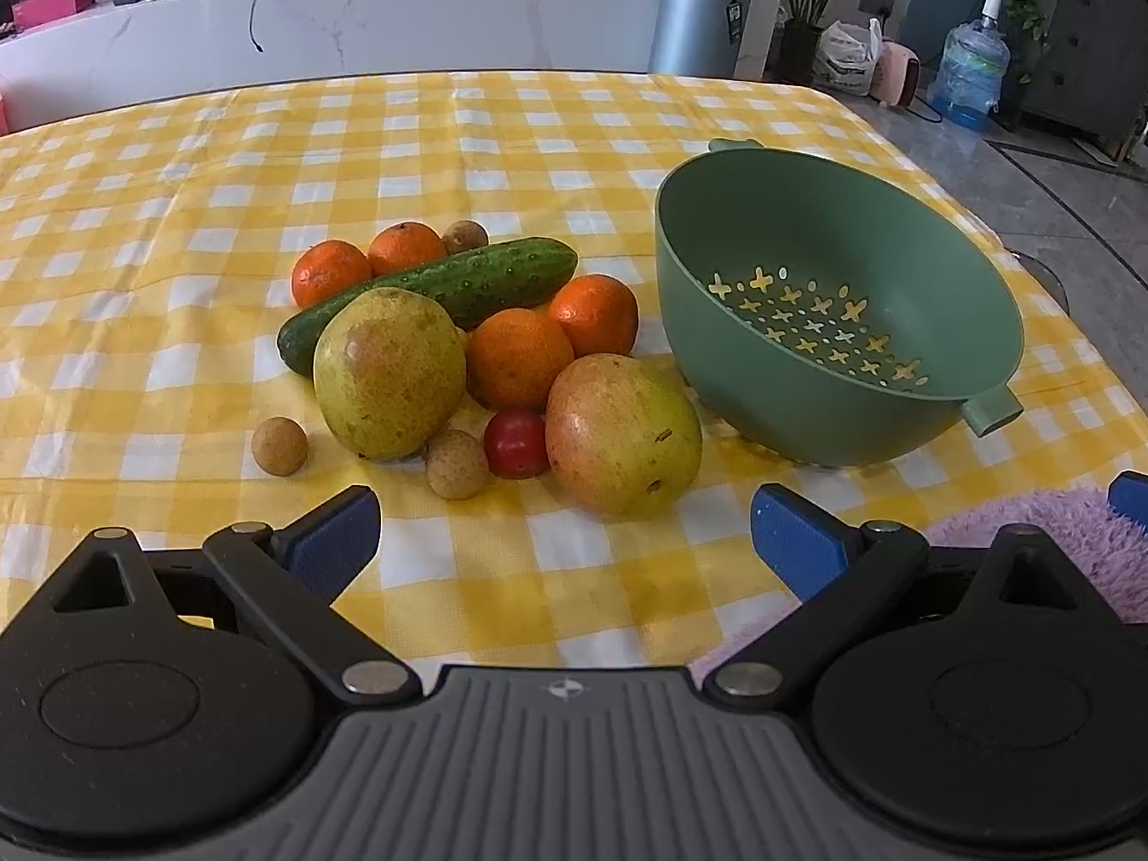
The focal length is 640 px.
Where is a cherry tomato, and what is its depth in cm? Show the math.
Position in the image: (515, 442)
Opposite edges: (511, 411), (518, 479)
Span in pixels = √((518 - 511)² + (479 - 411)²) = 68 px
True span ≈ 2.8 cm
Depth = focal length × true span / span in pixels = 640 × 2.8 / 68 = 26.4 cm
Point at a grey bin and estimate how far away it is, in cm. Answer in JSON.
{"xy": [697, 15], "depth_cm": 149.0}
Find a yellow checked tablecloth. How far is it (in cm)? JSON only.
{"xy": [135, 249], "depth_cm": 35.4}
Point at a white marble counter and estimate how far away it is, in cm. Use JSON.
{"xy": [390, 11], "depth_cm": 151.7}
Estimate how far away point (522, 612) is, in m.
0.222
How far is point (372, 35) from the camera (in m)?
1.549
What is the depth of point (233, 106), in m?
0.518
